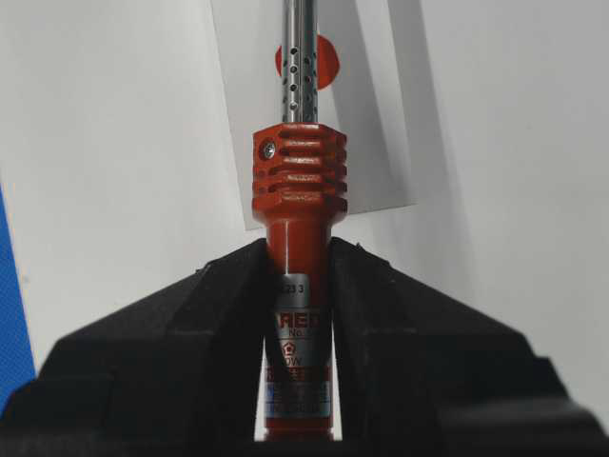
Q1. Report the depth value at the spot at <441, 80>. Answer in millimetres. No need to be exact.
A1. about 214 millimetres

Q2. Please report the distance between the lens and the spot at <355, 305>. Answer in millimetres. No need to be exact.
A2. about 102 millimetres

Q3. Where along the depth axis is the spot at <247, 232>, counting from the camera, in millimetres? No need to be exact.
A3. about 214 millimetres

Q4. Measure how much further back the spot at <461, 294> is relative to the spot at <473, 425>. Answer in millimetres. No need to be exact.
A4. about 146 millimetres

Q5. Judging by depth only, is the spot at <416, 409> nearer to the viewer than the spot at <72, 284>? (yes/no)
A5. yes

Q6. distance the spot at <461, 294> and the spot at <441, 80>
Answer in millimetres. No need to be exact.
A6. about 74 millimetres

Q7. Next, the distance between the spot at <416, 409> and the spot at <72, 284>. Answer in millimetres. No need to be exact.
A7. about 170 millimetres

